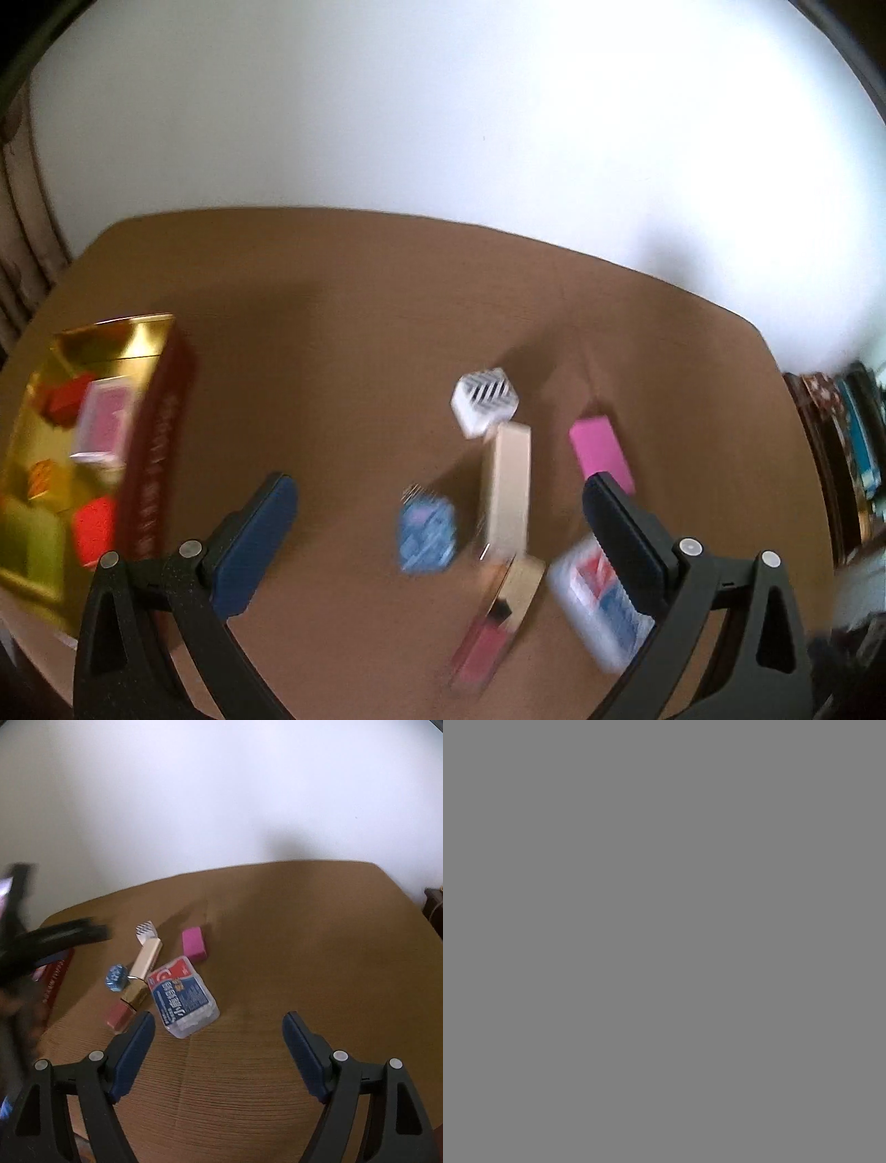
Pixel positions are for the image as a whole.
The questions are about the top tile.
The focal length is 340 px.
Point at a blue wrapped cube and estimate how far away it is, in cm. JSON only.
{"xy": [427, 533], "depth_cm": 19.6}
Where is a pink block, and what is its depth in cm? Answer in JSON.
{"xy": [601, 456], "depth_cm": 25.8}
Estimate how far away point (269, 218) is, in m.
0.385
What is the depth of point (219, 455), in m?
0.209
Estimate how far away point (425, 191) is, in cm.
37.1
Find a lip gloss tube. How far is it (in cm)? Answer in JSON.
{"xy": [488, 637], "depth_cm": 16.3}
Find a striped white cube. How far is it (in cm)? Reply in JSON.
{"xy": [484, 401], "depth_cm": 25.3}
